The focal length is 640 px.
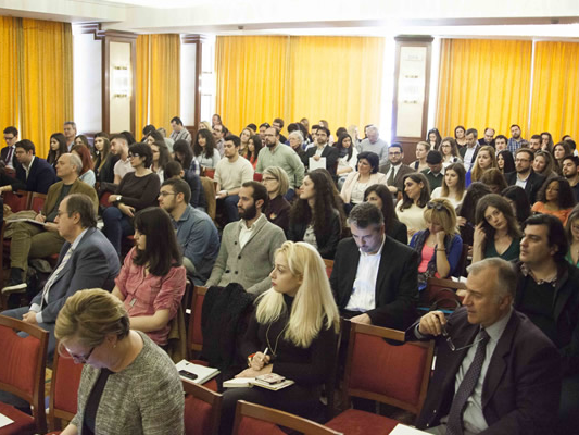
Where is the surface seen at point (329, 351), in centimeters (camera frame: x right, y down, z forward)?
(18, 62, 298)

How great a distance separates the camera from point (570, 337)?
320 centimetres

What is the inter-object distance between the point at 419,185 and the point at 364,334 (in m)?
2.72

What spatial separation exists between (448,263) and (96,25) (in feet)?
30.7

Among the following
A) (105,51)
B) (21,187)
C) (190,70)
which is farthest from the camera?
(190,70)

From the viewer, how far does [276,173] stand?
18.6 feet

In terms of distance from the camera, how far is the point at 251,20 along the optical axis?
10.2 metres

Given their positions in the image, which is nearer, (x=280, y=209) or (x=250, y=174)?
(x=280, y=209)

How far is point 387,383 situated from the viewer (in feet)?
9.89

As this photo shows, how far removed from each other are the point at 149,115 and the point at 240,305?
11.2 meters

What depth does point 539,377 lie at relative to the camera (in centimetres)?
246

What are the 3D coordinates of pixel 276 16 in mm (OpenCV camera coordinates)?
(-203, -3092, 9936)

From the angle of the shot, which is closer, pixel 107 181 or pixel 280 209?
pixel 280 209

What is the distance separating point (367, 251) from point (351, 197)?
3194 mm

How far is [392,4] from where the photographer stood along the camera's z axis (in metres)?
8.98

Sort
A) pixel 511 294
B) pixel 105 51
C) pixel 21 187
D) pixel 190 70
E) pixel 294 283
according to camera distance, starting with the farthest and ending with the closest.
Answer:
1. pixel 190 70
2. pixel 105 51
3. pixel 21 187
4. pixel 294 283
5. pixel 511 294

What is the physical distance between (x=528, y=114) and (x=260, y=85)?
20.2 ft

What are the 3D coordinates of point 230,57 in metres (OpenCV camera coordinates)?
(-1.39, -3.78, 15.16)

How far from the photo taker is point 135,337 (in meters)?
2.26

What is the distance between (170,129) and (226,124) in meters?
1.91

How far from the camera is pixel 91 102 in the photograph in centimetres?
1200

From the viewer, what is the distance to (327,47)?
14.8 meters
